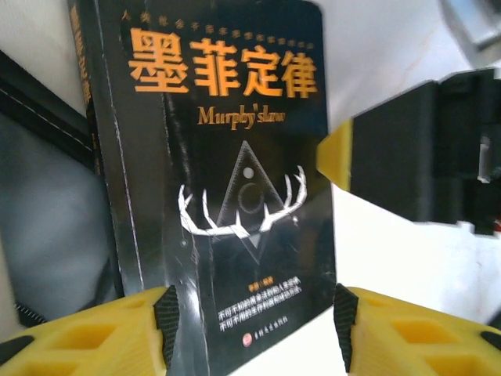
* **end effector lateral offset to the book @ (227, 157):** Left 0.6 in.
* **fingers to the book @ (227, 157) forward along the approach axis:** 3.4 in.
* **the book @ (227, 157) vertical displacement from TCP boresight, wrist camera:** Up 0.5 in.
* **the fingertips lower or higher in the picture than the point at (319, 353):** Higher.
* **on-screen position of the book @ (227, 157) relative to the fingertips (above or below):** Above.
